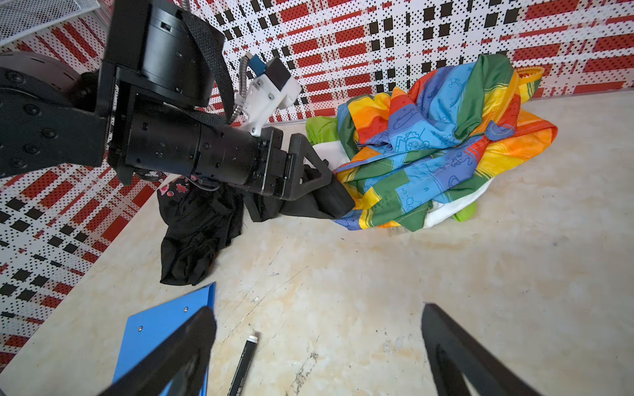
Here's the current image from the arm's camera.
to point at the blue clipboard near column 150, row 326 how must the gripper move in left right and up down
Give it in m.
left: 0.285 m, down: 0.270 m
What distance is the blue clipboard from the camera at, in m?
0.375 m
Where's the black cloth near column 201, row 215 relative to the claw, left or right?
left
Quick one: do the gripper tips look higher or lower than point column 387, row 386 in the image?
higher
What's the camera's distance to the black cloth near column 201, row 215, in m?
0.433 m
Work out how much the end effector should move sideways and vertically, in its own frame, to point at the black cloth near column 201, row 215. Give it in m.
left: 0.229 m, down: 0.144 m
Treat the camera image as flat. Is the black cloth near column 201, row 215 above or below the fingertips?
above
